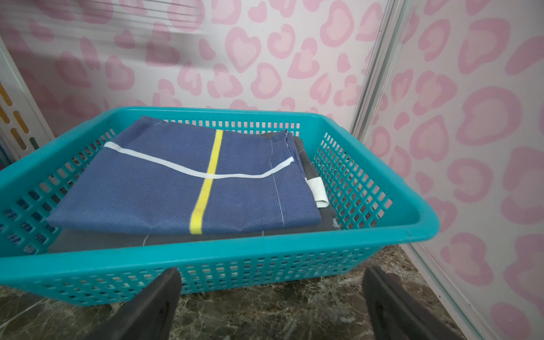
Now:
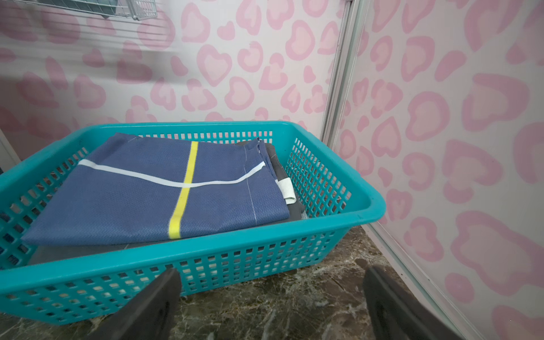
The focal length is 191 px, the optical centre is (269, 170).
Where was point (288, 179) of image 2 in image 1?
[319, 179]
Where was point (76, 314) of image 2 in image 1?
[97, 298]
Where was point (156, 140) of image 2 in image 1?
[180, 126]
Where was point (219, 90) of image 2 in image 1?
[246, 76]
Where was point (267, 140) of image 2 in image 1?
[293, 133]
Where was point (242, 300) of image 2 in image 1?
[261, 304]
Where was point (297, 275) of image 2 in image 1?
[320, 284]
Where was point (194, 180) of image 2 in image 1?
[217, 171]
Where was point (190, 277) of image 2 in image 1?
[210, 276]
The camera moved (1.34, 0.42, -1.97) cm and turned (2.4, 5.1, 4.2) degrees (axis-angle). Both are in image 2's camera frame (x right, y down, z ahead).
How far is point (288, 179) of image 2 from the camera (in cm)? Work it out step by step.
In image 1: (319, 179)
Lens distortion: small
With the camera's turn undone = (319, 179) rotated by (-2.4, -5.1, -4.2) degrees = (302, 184)
Disparity in x = 302 - 288 = 14 px
Pixels from centre = 302 - 269 = 33 px
Depth = (focal length * move right - pixels from centre * move ahead) / disparity = (191 * 1.34 - 33 * (-1.97)) / 14 = (255.94 - (-65.01)) / 14 = 320.95 / 14 = 22.9 cm
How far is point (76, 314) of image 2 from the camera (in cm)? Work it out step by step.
In image 1: (97, 298)
Lens distortion: small, but non-square pixels can throw off triangulation
Depth ≈ 16.4 cm
